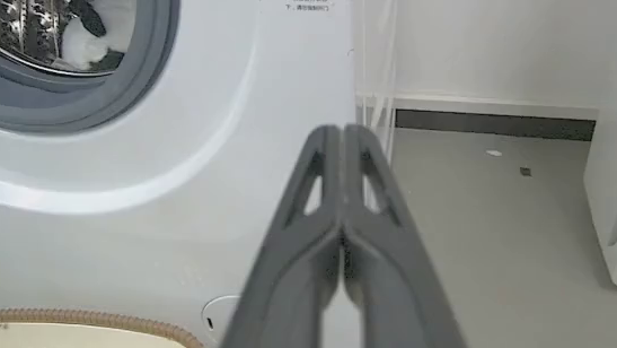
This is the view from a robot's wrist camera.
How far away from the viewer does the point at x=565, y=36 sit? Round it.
33 in, roughly.

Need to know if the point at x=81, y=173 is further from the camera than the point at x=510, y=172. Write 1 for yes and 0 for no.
0

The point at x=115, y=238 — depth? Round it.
Looks like 22 in.

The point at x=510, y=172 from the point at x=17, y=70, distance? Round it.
roughly 28 in

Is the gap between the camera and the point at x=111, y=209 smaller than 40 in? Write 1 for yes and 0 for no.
1

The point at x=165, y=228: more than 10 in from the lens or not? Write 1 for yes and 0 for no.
1

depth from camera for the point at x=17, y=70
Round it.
23 in or so.

